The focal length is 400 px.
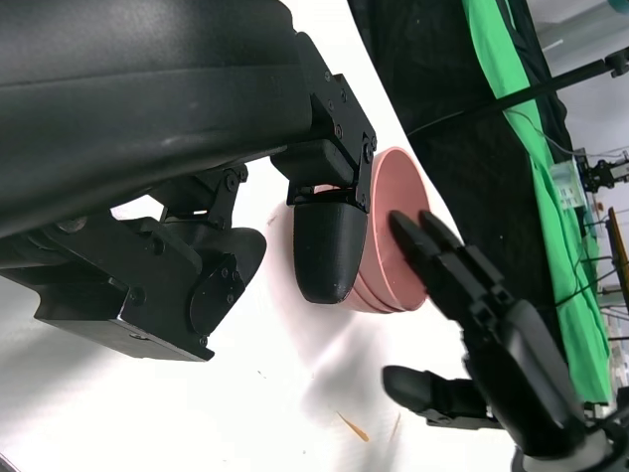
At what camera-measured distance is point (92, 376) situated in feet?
0.617

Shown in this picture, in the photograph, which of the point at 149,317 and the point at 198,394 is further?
the point at 198,394

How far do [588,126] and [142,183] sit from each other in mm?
2057

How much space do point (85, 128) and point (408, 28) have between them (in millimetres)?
861

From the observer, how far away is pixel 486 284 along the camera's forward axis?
10.97 inches

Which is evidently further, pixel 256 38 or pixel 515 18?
pixel 515 18

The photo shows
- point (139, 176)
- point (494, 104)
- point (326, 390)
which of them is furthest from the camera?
point (494, 104)

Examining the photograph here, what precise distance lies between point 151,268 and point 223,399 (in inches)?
6.96

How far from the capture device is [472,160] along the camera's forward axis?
0.849 metres

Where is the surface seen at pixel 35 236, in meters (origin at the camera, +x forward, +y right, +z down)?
(0.066, -0.047, 0.000)

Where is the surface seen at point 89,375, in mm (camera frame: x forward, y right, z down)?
(187, -107, 66)

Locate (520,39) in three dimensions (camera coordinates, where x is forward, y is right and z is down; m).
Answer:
(0.981, 0.521, -0.499)

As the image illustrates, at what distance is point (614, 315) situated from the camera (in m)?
1.295

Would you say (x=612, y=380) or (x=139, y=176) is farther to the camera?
(x=612, y=380)

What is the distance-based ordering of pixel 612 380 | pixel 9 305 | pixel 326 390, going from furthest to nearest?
1. pixel 612 380
2. pixel 326 390
3. pixel 9 305

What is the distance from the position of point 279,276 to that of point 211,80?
0.241m

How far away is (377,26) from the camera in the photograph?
819 mm

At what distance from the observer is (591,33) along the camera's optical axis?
4.481 ft

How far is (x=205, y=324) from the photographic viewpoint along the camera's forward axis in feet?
0.355

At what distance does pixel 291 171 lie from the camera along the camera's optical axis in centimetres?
12.7

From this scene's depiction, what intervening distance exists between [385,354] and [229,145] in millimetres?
354

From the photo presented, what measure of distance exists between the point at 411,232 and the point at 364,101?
0.813 feet

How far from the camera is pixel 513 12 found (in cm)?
103.7
